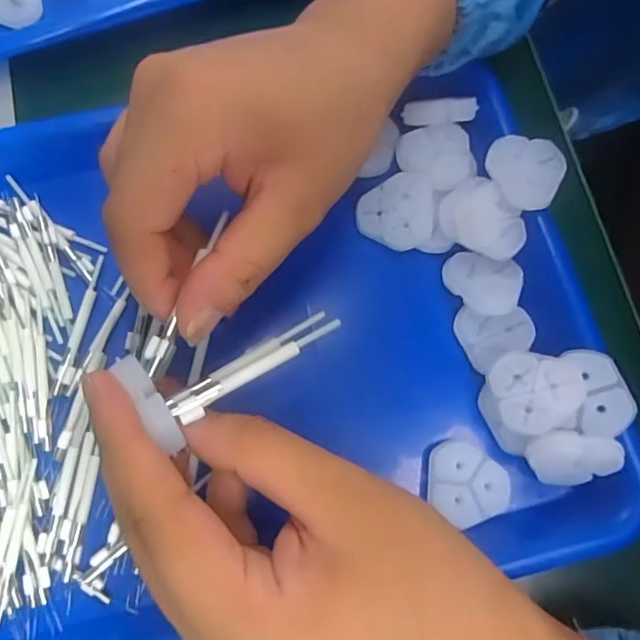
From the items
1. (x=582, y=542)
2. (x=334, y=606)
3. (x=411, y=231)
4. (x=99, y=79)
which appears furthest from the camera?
(x=99, y=79)

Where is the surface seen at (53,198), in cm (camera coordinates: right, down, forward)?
(-13.7, -6.3, 26.5)

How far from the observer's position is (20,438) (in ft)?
0.753

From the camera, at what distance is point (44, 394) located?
0.782ft

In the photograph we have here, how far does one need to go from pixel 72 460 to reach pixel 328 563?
5.24 inches

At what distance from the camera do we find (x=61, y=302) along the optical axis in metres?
0.254

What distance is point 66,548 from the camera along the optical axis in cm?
22.7

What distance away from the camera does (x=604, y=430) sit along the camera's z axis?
0.255 metres

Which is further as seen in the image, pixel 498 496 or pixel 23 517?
pixel 498 496

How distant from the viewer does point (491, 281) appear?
279mm

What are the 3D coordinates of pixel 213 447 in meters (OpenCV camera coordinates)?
(-0.035, 0.040, 0.174)

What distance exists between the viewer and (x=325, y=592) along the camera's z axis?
0.510 feet

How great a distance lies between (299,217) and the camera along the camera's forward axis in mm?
193

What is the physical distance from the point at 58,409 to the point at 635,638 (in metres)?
0.250

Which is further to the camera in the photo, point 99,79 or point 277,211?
point 99,79

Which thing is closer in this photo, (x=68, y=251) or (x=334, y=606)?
(x=334, y=606)

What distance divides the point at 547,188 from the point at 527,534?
0.512 feet

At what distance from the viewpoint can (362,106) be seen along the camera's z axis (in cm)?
20.6

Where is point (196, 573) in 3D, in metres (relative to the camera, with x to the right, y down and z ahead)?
(-0.034, 0.068, 0.145)

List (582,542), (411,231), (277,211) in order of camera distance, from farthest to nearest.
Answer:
(411,231) → (582,542) → (277,211)

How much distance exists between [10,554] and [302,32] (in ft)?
0.779

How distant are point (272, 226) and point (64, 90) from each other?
20.7 cm

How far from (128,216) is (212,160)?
0.105 ft
